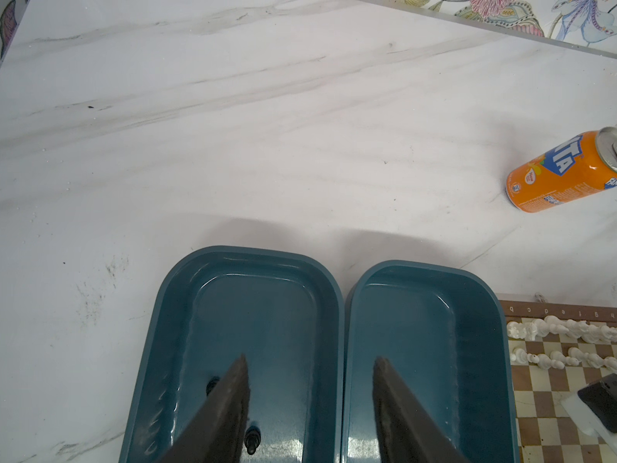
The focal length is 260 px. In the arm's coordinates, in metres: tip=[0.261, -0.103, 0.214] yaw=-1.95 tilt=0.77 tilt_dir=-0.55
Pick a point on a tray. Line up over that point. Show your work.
Tray: at (257, 303)
Going straight down, the gripper lands at: (279, 330)
Gap right in the image ~ -0.025 m
Gap up in the image ~ 0.028 m
Image right, in the arm's axes = (cos(yaw), sin(yaw)) = (cos(-1.95), sin(-1.95)) = (-0.370, -0.929)
Image up, in the arm's axes = (-sin(yaw), cos(yaw)) = (0.929, -0.370)
Move = gap right * image right + gap up * image up = -0.025 * (-0.370, -0.929) + 0.028 * (0.929, -0.370) = (0.035, 0.013) m
Goal = tip + move = (0.261, -0.103) + (0.035, 0.013) = (0.296, -0.090) m
Length of the move = sqrt(0.035**2 + 0.013**2) = 0.037 m
Lined up before the move (within 0.02 m)? 0.037 >= 0.02, so no
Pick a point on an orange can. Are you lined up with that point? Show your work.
Orange can: at (594, 161)
Going straight down, the gripper lands at: (279, 330)
Gap right in the image ~ 0.329 m
Gap up in the image ~ 0.161 m
Image right, in the arm's axes = (cos(yaw), sin(yaw)) = (cos(-1.95), sin(-1.95)) = (-0.370, -0.929)
Image up, in the arm's axes = (-sin(yaw), cos(yaw)) = (0.929, -0.370)
Move = gap right * image right + gap up * image up = 0.329 * (-0.370, -0.929) + 0.161 * (0.929, -0.370) = (0.028, -0.365) m
Goal = tip + move = (0.261, -0.103) + (0.028, -0.365) = (0.289, -0.468) m
Length of the move = sqrt(0.028**2 + (-0.365)**2) = 0.366 m
Lined up (within 0.02 m)? 0.366 >= 0.02, so no
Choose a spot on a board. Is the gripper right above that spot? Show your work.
Board: at (553, 441)
Going straight down, the gripper lands at: (279, 330)
Gap right in the image ~ 0.307 m
Gap up in the image ~ -0.114 m
Image right, in the arm's axes = (cos(yaw), sin(yaw)) = (cos(-1.95), sin(-1.95)) = (-0.370, -0.929)
Image up, in the arm's axes = (-sin(yaw), cos(yaw)) = (0.929, -0.370)
Move = gap right * image right + gap up * image up = 0.307 * (-0.370, -0.929) + (-0.114) * (0.929, -0.370) = (-0.219, -0.243) m
Goal = tip + move = (0.261, -0.103) + (-0.219, -0.243) = (0.042, -0.346) m
Length of the move = sqrt((-0.219)**2 + (-0.243)**2) = 0.327 m
Lined up (within 0.02 m)? 0.327 >= 0.02, so no
